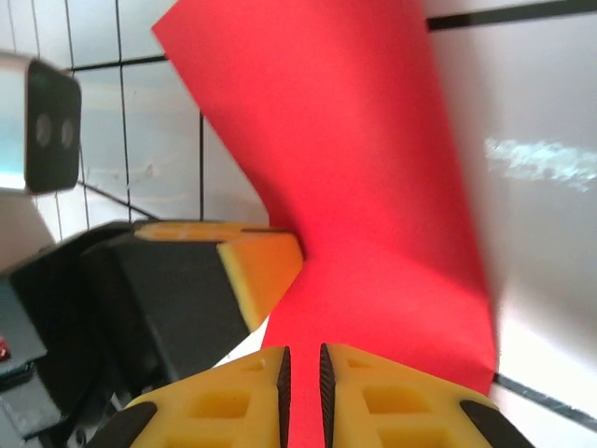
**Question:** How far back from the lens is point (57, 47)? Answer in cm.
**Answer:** It's 33.2 cm away.

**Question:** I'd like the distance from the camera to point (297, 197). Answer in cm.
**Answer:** I'd estimate 15.4 cm.

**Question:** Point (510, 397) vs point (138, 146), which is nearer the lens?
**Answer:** Looks like point (510, 397).

